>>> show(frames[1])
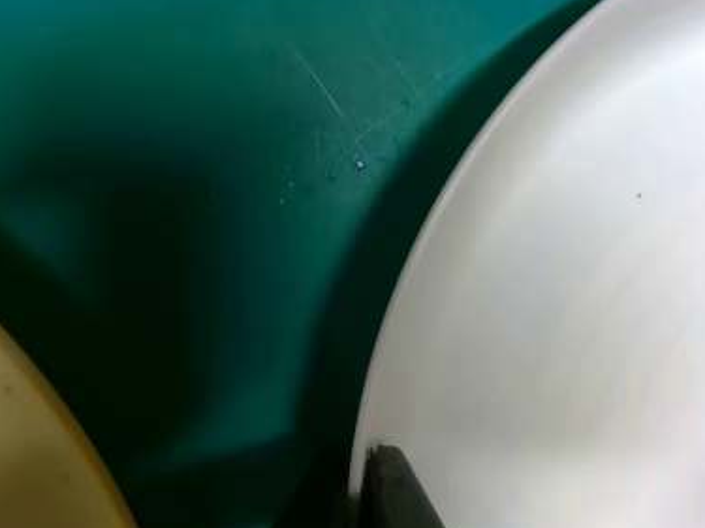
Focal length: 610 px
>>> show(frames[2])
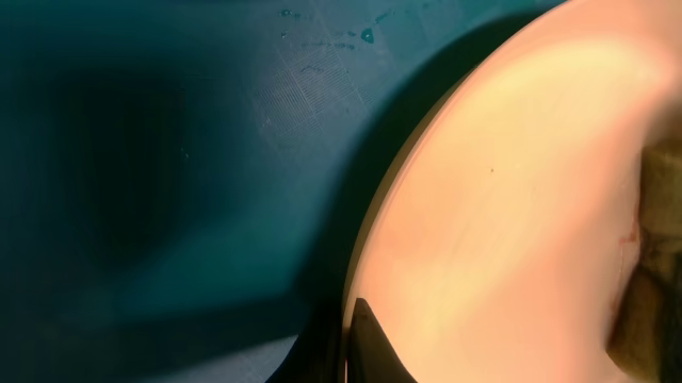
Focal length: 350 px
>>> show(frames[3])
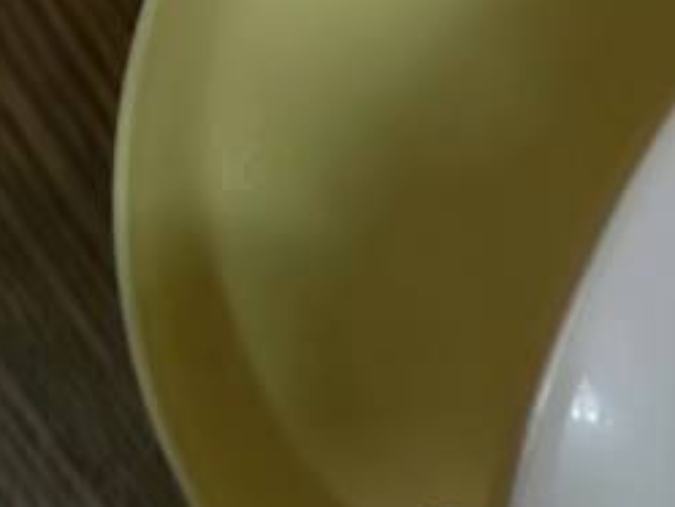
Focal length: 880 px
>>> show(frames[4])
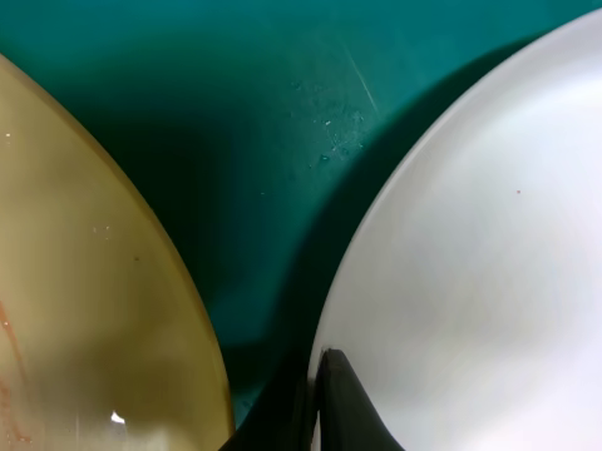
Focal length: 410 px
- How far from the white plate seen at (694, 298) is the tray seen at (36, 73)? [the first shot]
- Somewhere around 4.5 inches.
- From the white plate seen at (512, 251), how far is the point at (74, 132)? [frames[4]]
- It comes to 4.2 inches.
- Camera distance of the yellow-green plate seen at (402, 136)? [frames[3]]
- 6.2 inches.
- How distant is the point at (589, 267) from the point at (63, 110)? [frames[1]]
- About 3.5 inches apart.
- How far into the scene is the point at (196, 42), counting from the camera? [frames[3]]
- 5.5 inches.
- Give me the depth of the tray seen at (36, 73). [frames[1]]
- The camera is 3.5 inches from the tray seen at (36, 73).
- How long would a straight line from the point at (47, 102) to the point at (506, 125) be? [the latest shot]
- 4.1 inches or so.
